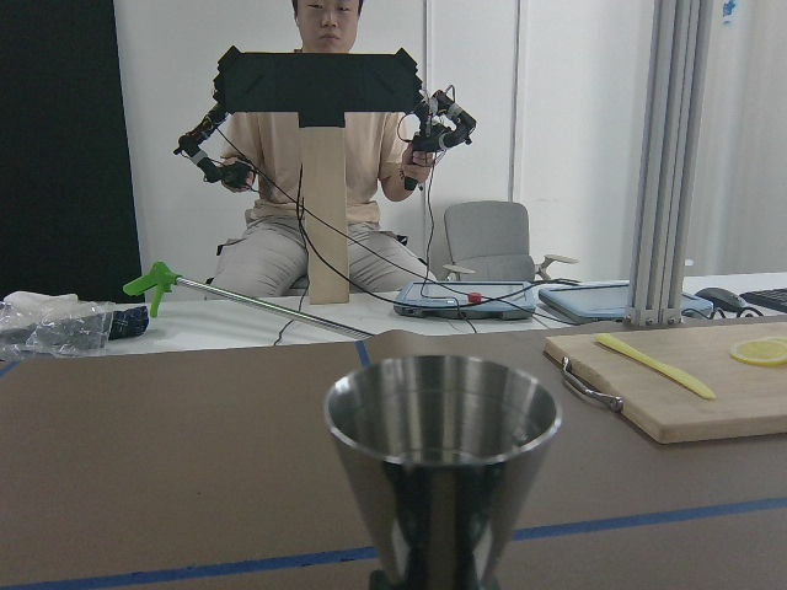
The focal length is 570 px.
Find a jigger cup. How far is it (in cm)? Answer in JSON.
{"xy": [440, 479], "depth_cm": 17.8}
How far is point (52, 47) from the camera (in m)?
2.127
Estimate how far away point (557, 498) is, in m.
0.389
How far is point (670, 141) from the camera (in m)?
0.702
